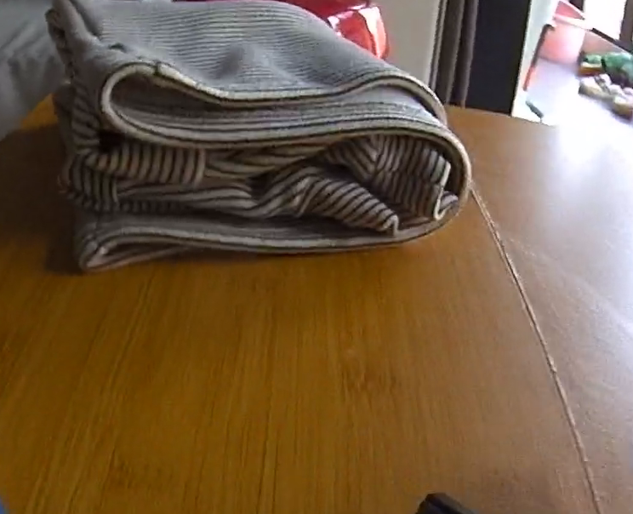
Question: How far would I have to move to get from point (300, 255) to point (68, 254) in a straight line, in meters? Reply in plain English.
Answer: As the crow flies, point (300, 255) to point (68, 254) is 0.095 meters.

Question: How far apart are point (440, 351) and the wooden counter at (208, 401) in real space, point to point, in meters? Reply in plain English.
Answer: The distance of point (440, 351) from the wooden counter at (208, 401) is about 0.083 meters.

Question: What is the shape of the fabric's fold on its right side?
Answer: It is a rounded, curved loop.

Question: quick check: the wooden counter at (208, 401) or point (268, 270) closer to cam? Reply in plain English.
Answer: Depth-wise, of the wooden counter at (208, 401) and point (268, 270), the nearer is the wooden counter at (208, 401).

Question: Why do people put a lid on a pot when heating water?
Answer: A lid keeps heat in, so the water boils sooner.

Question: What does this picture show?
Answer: It shows a folded grey striped cloth item resting on a wooden tabletop.

Question: In this picture, how far from the camera is point (440, 351), in meters? Reply in plain English.
Answer: The distance from the camera to point (440, 351) comes out to 0.219 meters.

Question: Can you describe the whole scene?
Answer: A folded, striped piece of fabric sits on a shiny brown wooden surface. Something glossy and red is partly visible behind it. At the upper right there is a bright area with a pink container and some other items on the floor.

